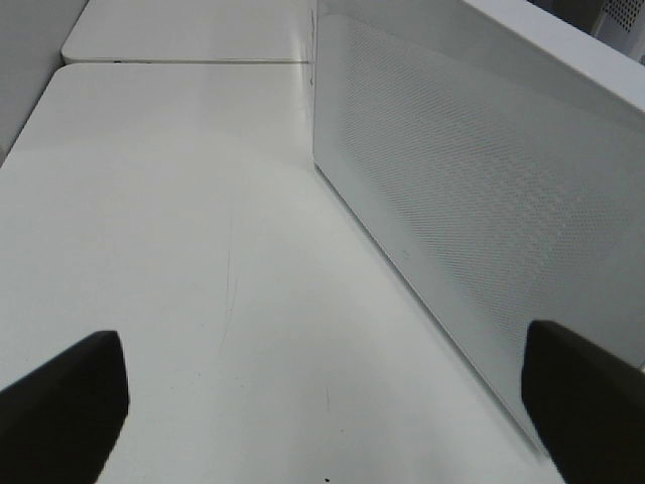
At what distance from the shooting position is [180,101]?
632 mm

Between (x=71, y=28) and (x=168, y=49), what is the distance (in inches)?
6.30

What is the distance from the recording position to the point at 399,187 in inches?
15.63

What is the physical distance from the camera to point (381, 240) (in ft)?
1.515

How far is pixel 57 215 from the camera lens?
1.631 feet

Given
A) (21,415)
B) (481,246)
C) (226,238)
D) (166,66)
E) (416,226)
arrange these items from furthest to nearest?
(166,66) → (226,238) → (416,226) → (481,246) → (21,415)

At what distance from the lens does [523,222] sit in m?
0.287

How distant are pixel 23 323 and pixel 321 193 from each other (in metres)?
0.294

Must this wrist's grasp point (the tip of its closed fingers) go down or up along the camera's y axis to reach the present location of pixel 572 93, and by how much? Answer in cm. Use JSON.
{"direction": "up", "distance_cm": 9.0}

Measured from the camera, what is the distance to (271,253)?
1.544 ft

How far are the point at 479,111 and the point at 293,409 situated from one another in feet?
0.809

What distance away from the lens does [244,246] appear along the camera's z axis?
1.560 ft

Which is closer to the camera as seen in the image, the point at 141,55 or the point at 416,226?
the point at 416,226

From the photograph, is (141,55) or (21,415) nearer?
(21,415)

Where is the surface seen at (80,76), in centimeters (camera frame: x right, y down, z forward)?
(-31.8, -19.0, 66.4)

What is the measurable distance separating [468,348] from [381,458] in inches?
4.16

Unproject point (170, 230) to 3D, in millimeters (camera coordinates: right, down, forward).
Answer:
(-146, 10, 487)

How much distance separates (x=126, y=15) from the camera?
776mm

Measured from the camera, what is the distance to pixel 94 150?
0.564 m

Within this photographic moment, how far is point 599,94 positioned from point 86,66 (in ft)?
2.153

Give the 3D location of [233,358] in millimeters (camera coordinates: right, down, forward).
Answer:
(-70, 110, 398)

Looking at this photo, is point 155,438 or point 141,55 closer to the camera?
point 155,438

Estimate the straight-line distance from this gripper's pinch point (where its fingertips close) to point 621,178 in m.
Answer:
0.176

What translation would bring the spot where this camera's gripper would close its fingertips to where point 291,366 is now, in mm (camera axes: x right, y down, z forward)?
(-23, 84, 274)

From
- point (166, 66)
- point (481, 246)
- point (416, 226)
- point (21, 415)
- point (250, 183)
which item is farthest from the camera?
point (166, 66)

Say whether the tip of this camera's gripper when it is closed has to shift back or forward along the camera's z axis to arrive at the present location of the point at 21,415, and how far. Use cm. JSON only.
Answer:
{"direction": "back", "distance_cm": 3.9}

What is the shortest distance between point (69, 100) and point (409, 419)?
0.547 m
